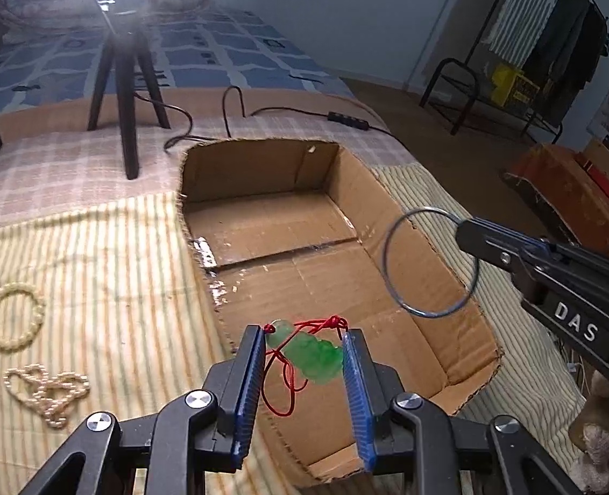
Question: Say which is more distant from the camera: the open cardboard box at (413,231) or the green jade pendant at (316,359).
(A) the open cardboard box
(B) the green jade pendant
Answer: (A) the open cardboard box

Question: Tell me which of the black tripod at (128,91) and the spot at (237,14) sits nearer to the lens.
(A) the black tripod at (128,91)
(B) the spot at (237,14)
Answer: (A) the black tripod at (128,91)

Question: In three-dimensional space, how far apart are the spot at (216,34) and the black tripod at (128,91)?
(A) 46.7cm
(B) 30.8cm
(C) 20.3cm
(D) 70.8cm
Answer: (D) 70.8cm

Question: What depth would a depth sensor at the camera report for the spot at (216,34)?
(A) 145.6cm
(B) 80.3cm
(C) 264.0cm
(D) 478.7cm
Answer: (B) 80.3cm

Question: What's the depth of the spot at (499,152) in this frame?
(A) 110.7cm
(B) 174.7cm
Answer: (B) 174.7cm

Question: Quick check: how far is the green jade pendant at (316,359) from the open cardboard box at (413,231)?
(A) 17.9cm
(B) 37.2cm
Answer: (A) 17.9cm

